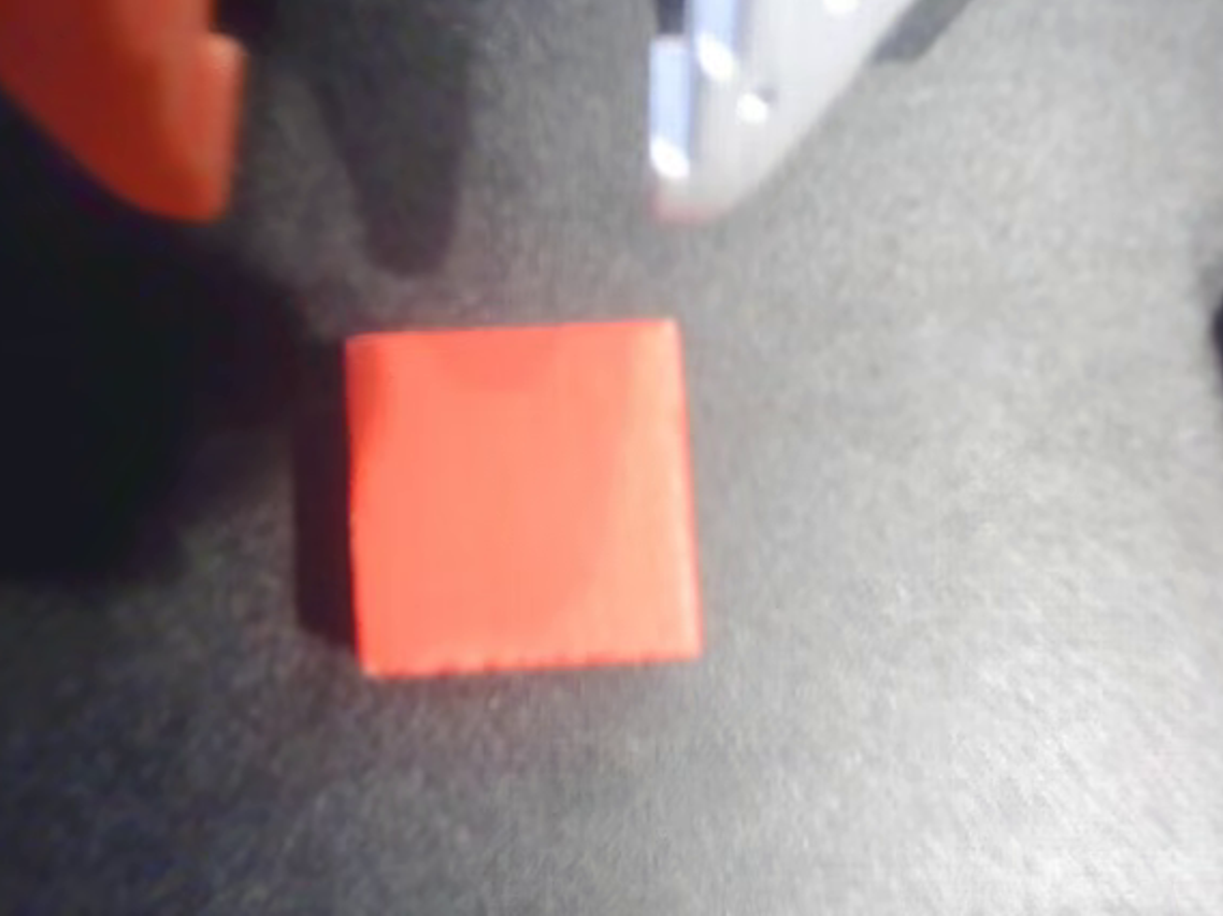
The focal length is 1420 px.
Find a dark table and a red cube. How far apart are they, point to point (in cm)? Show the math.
Dark table: at (966, 745), depth ≈ 15.8 cm
Red cube: at (521, 499), depth ≈ 13.0 cm
Gap across the image ≈ 5.6 cm
Depth gap = 15.8 − 13.0 = 2.8 cm
Total distance = √(gap across the image² + depth gap²) = √(5.6² + 2.8²) = 6.3 cm
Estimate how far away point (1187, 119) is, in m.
0.173
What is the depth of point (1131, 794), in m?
0.158
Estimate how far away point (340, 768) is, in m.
0.154
